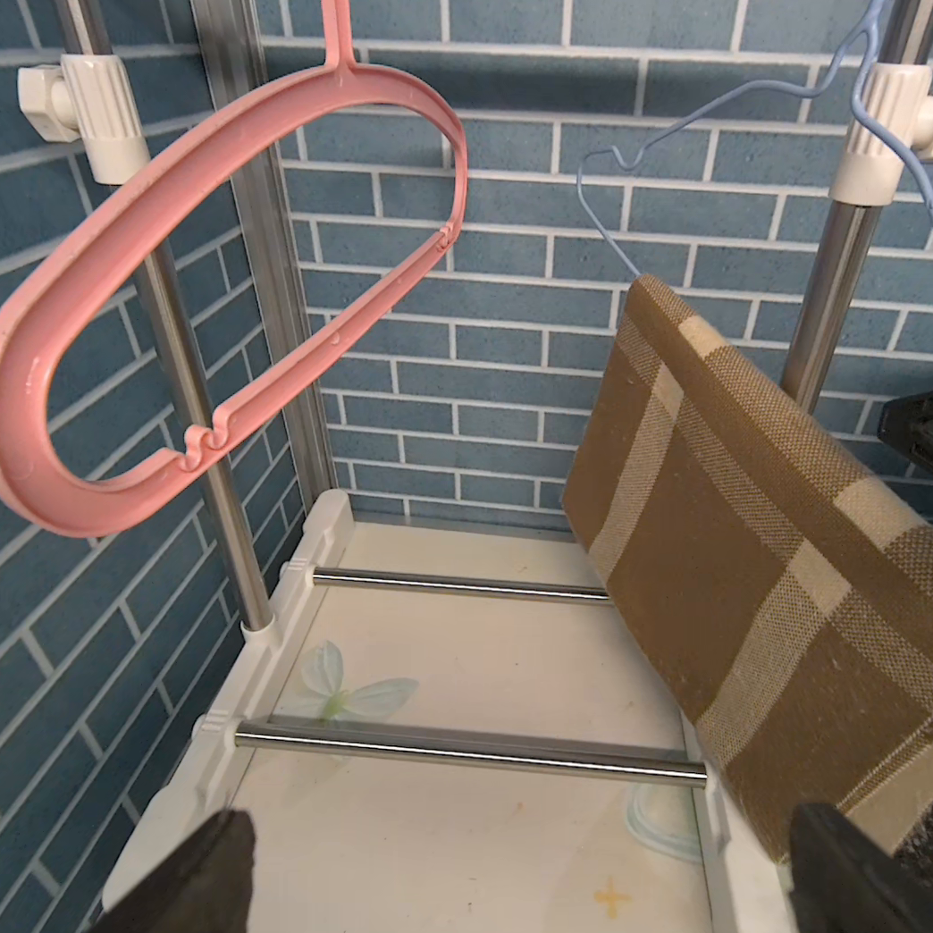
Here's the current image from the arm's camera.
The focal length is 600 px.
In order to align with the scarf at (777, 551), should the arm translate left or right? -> right
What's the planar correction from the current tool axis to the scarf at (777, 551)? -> right by 134 millimeters / down by 87 millimeters
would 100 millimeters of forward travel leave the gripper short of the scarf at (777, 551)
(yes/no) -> yes
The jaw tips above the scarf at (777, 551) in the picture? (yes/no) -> no
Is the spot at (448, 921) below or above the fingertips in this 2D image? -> below
